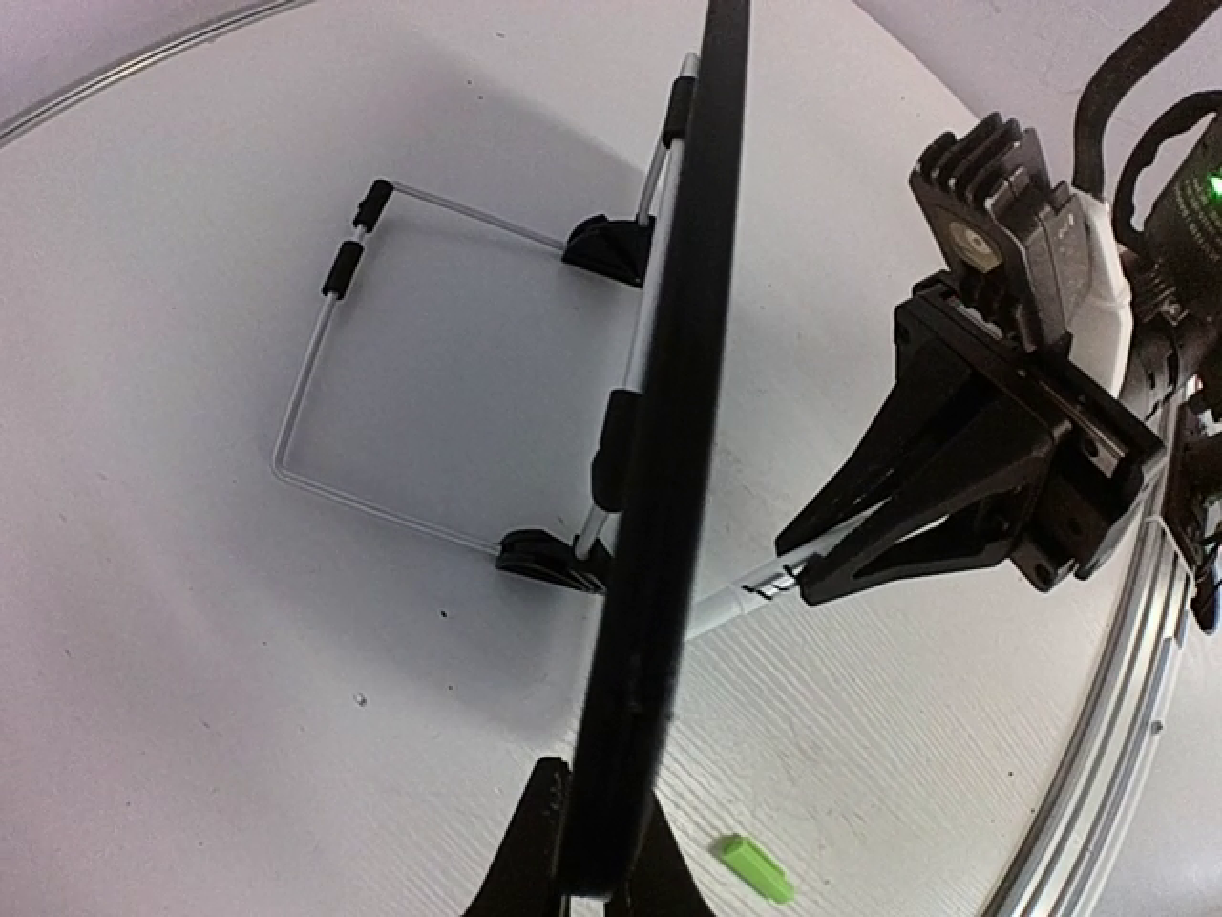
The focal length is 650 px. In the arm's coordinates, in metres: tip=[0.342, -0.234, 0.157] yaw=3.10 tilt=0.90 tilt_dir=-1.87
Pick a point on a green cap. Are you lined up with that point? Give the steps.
Green cap: pixel (739, 851)
Where the gripper would land if it went straight down: (471, 737)
Offset right in the picture ≈ 0.114 m
Offset up in the picture ≈ -0.054 m
Picture right, in the arm's axes = (cos(yaw), sin(yaw)) = (cos(3.10), sin(3.10)) = (-0.999, 0.042)
Picture up, in the arm's axes = (-sin(yaw), cos(yaw)) = (-0.042, -0.999)
Move = offset right × picture right + offset up × picture up = 0.114 × (-0.999, 0.042) + (-0.054) × (-0.042, -0.999) = (-0.112, 0.059) m
New position = tip + move = (0.342, -0.234) + (-0.112, 0.059) = (0.230, -0.175) m
Distance to move = √((-0.112)² + 0.059²) = 0.127 m
Lined up (within 0.02 m)? 0.127 ≥ 0.02, so no
